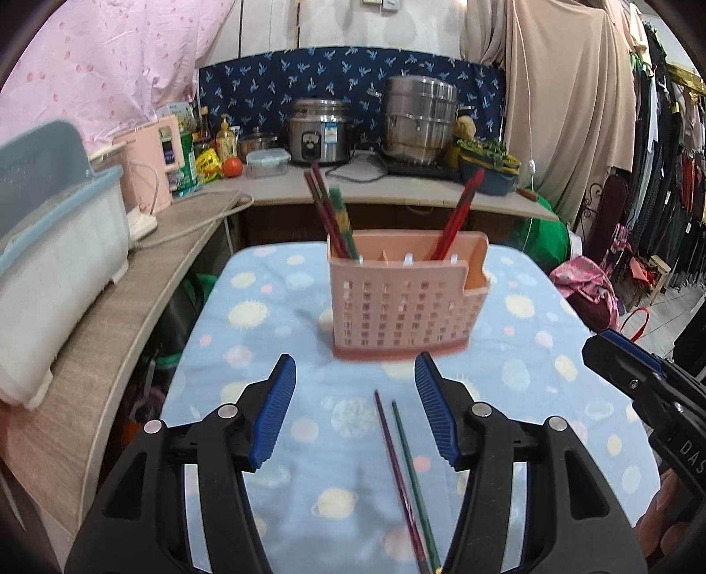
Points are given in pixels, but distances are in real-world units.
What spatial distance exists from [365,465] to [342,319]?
0.523 feet

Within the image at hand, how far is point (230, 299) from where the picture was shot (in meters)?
0.42

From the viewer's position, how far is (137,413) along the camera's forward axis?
1.327ft

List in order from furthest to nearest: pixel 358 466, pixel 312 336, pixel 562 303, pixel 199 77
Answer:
pixel 199 77 > pixel 562 303 > pixel 312 336 > pixel 358 466

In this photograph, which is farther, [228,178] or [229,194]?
[228,178]

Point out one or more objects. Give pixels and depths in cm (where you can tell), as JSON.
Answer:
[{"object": "rice cooker", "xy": [319, 132], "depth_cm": 83.5}, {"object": "pink perforated utensil holder", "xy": [404, 300], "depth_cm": 27.6}, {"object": "green chopstick", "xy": [414, 477], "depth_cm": 21.6}, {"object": "wooden counter", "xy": [110, 318]}, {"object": "pink kettle", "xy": [149, 163]}, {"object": "blue patterned cloth", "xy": [274, 353]}]

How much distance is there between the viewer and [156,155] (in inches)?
19.59

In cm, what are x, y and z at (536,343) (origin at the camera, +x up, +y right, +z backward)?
(-8.9, 28.3, -34.5)

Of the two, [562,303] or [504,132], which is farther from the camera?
[504,132]

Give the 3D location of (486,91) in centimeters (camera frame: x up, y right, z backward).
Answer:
(90.9, 61.6, -91.0)

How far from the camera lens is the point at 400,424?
26.5 cm

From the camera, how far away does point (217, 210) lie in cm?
55.2

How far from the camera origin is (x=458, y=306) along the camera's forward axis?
29.0 centimetres

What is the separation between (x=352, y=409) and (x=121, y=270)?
0.44 metres

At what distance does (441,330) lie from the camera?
1.037 ft

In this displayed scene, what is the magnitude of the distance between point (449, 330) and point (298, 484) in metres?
0.24

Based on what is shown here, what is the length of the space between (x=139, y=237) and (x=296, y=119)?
26.71 inches

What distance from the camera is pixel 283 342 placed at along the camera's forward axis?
1.159 ft
